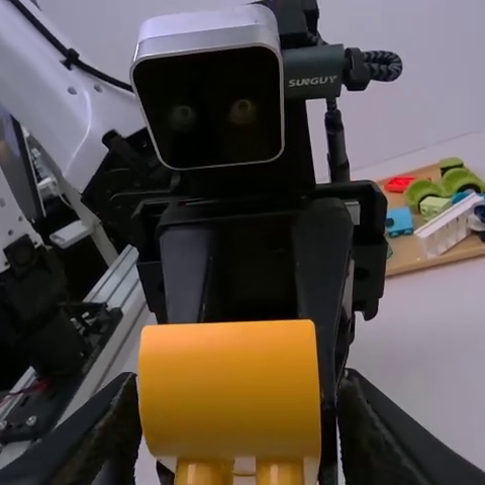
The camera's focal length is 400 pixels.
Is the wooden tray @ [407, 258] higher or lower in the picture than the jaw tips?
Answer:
higher
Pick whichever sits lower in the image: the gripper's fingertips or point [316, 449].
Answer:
point [316, 449]
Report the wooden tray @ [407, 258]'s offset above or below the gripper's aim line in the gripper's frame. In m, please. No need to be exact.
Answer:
down by 0.14 m
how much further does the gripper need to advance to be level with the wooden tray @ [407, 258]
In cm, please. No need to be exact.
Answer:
approx. 34 cm
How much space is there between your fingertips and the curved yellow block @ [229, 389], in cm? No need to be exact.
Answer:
approx. 2 cm
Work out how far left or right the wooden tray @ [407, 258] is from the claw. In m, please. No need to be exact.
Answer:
right by 0.20 m
